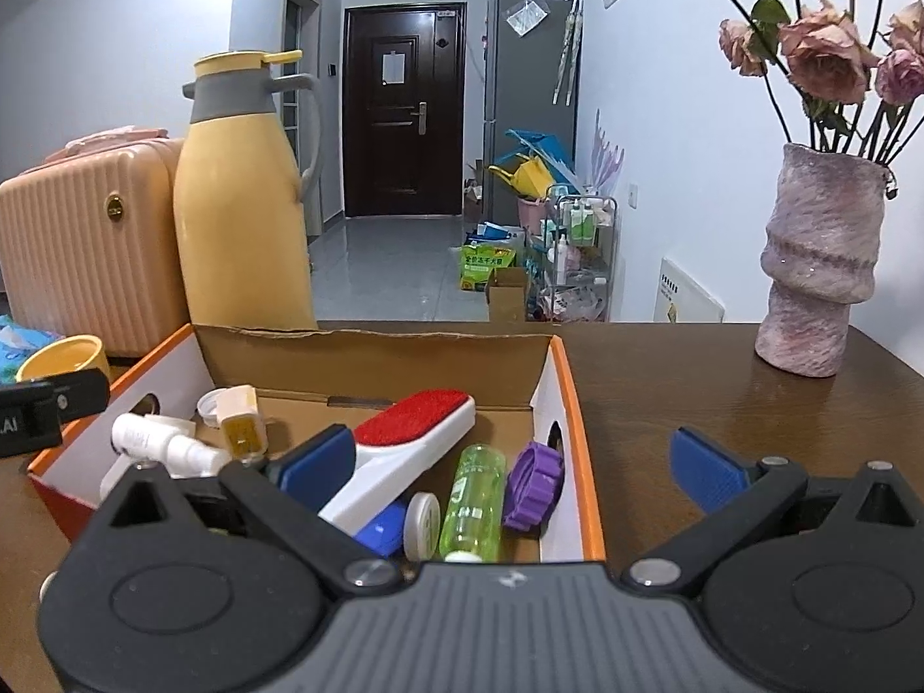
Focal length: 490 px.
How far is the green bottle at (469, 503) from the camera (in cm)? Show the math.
Real size ≈ 3.0 cm
Opposite edges: (448, 501), (502, 507)
Apparent size = √((502 − 448)² + (507 − 501)²) = 54 px
Distance = focal length × real size ÷ apparent size = 490 × 3.0 ÷ 54 = 27.2 cm
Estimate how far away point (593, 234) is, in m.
1.878
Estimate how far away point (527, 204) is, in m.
2.588
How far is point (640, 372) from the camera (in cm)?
46.8
